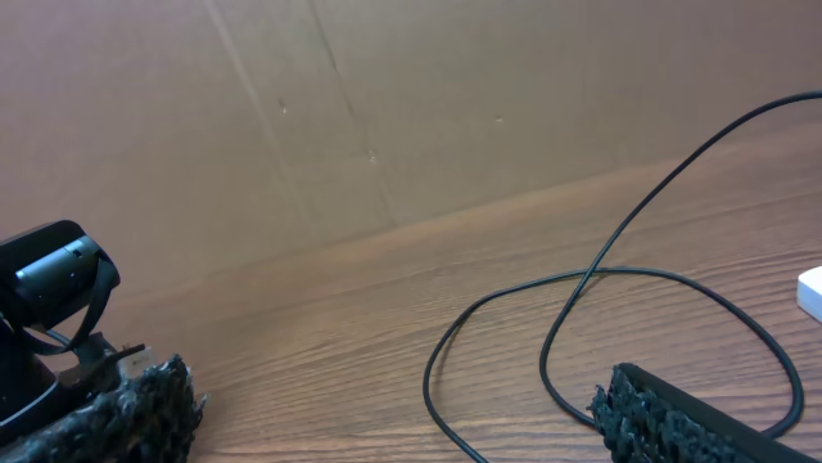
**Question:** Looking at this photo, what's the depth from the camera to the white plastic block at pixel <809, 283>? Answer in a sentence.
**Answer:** In this image, the depth of the white plastic block at pixel <809, 283> is roughly 27.9 centimetres.

